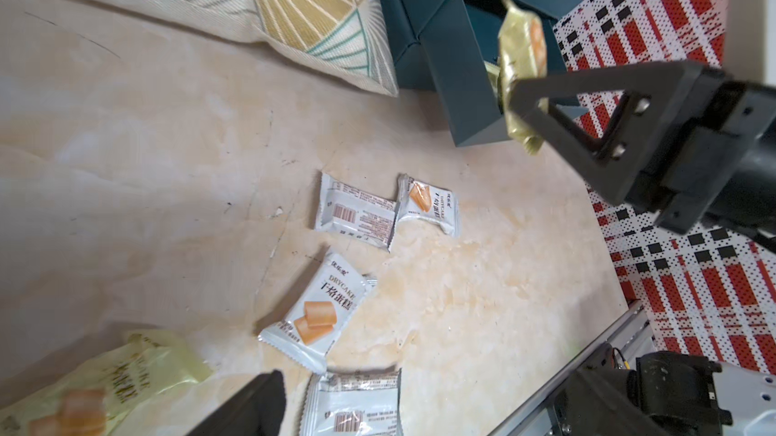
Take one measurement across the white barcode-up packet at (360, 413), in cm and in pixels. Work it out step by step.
Actual span ~ 7.5 cm
Edges: (301, 417), (399, 411)
Span in pixels = sqrt((399 - 301)**2 + (417 - 411)**2) = 98 px
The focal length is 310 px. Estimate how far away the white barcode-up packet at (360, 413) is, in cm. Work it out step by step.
Depth = focal length * actual span / span in pixels = 310 * 7.5 / 98 = 23.7 cm
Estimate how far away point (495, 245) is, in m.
0.416
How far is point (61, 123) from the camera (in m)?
0.192
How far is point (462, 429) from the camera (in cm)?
30.4
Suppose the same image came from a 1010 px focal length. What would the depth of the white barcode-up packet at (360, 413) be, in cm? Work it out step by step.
Depth = focal length * actual span / span in pixels = 1010 * 7.5 / 98 = 77.3 cm
